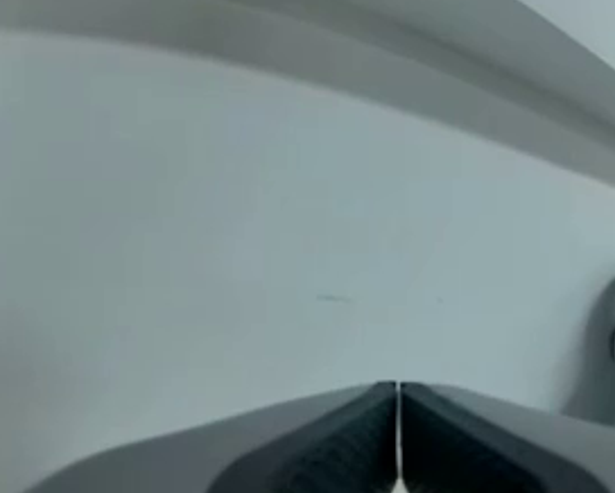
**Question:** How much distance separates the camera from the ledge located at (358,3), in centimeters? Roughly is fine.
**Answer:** Estimated at 43 cm.

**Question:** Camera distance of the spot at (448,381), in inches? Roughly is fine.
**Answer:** Maybe 20 in.

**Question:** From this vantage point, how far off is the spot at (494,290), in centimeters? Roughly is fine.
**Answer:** Maybe 51 cm.

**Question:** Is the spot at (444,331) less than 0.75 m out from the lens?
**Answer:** yes

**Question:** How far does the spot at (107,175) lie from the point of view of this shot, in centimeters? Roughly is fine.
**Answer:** The spot at (107,175) sits about 38 cm away.

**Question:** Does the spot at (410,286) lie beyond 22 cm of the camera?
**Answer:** yes

